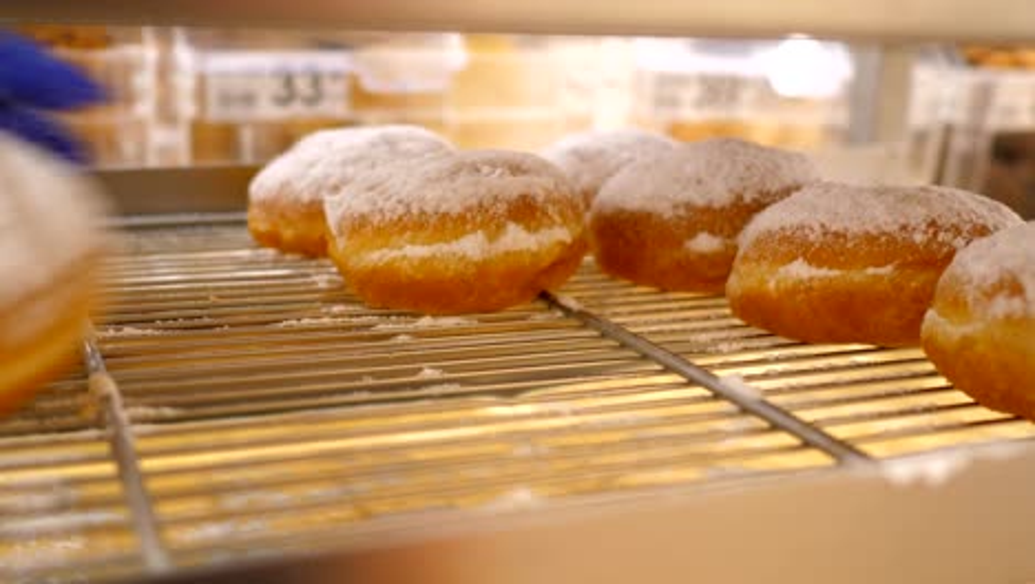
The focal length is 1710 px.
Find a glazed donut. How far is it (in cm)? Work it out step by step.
Pixel: (854, 259)
Edges: (726, 295), (1013, 213)
Size in the image = √((1013 - 726)² + (295 - 213)²) = 298 px
Actual size ≈ 9.6 cm
Depth = focal length × actual size / size in the image = 1710 × 9.6 / 298 = 55.1 cm
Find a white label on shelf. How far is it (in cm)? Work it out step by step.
Pixel: (275, 85)
Edges: (204, 87), (348, 82)
Size in the image = √((348 - 204)² + (87 - 82)²) = 144 px
Actual size ≈ 8.0 cm
Depth = focal length × actual size / size in the image = 1710 × 8.0 / 144 = 95.0 cm
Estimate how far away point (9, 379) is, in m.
0.447
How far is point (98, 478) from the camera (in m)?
0.449
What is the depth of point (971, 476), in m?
0.435
